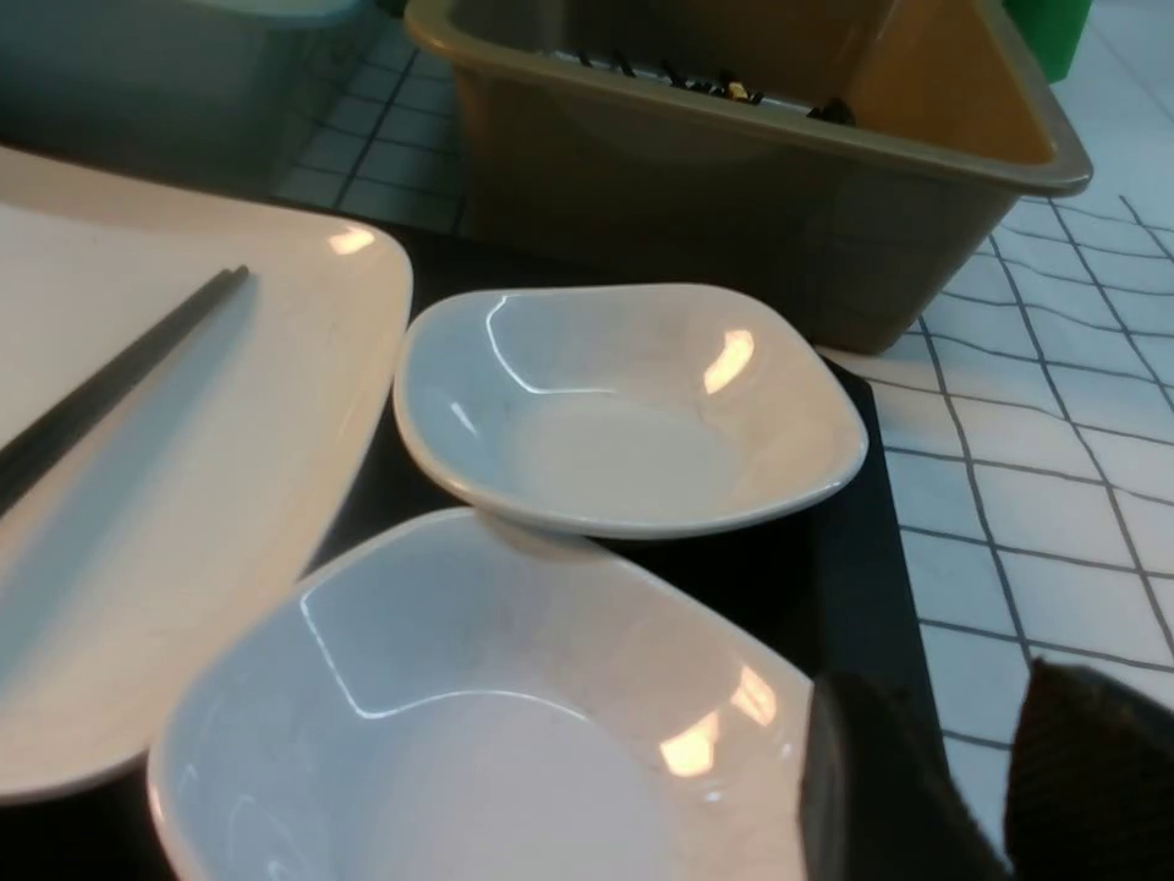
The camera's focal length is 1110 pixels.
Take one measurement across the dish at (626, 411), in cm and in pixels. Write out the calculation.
Physical span ≈ 13.6 cm
Edge pixels: (397, 421), (849, 403)
Span in the image = sqrt((849 - 397)^2 + (421 - 403)^2) = 452 px
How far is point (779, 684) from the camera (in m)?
0.264
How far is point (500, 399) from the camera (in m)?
0.362
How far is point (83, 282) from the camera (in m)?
0.377
